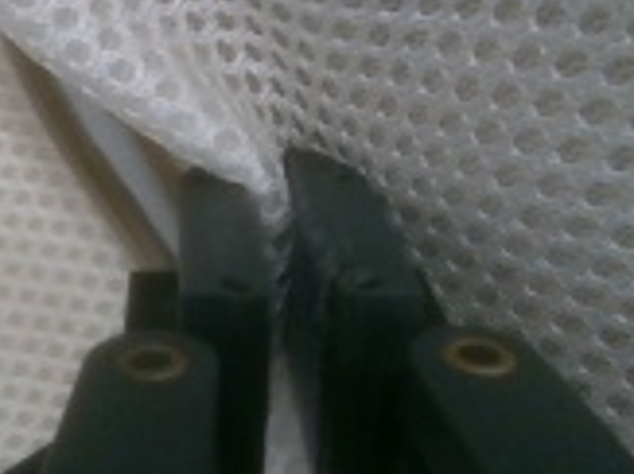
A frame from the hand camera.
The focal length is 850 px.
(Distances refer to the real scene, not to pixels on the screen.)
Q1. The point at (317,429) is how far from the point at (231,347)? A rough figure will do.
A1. 12mm.

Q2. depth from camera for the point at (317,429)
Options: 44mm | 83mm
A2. 83mm

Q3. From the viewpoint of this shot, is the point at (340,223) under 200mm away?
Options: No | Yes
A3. Yes

